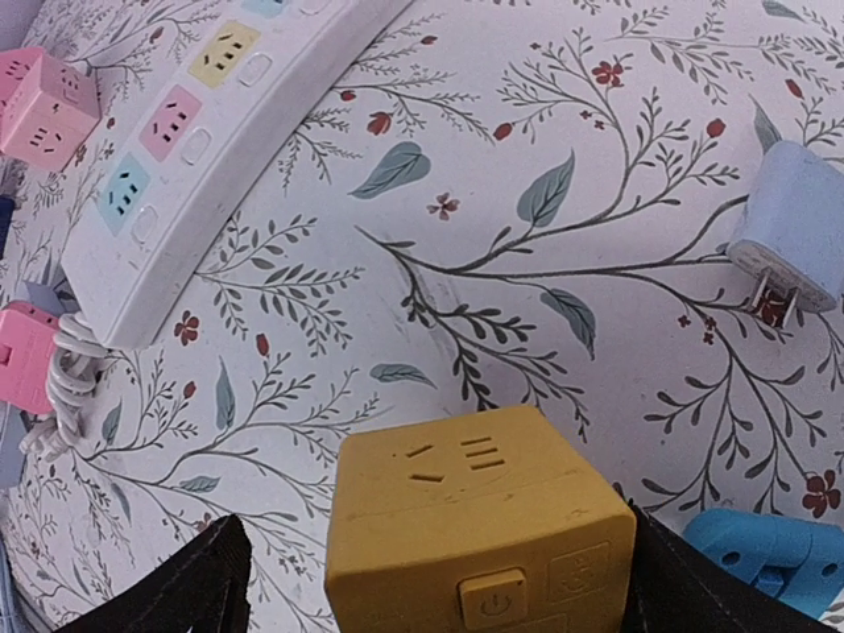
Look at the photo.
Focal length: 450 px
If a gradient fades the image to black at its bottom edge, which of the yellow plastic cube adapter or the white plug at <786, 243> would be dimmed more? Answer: The yellow plastic cube adapter.
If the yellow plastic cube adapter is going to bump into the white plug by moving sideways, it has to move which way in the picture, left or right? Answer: Right.
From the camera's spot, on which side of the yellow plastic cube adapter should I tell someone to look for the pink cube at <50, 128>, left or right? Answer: Left.
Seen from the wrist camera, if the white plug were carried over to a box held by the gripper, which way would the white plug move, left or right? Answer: Left.
